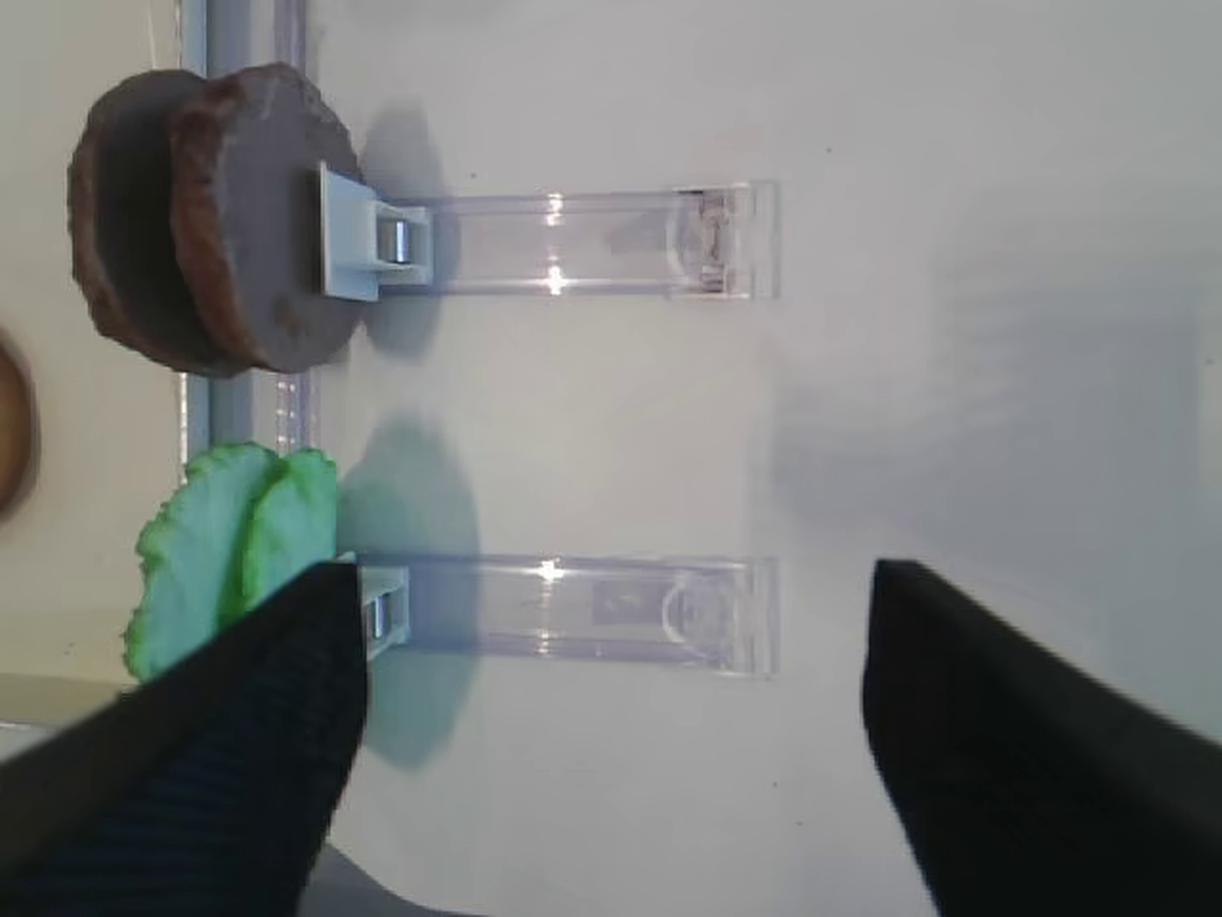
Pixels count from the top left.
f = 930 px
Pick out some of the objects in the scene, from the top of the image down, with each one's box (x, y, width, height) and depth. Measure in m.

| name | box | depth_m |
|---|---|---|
| brown round object | [172, 65, 187, 308] | 0.250 |
| brown round object | [69, 71, 172, 303] | 0.255 |
| brown round object | [0, 346, 34, 166] | 0.352 |
| green toy lettuce | [124, 443, 214, 239] | 0.257 |

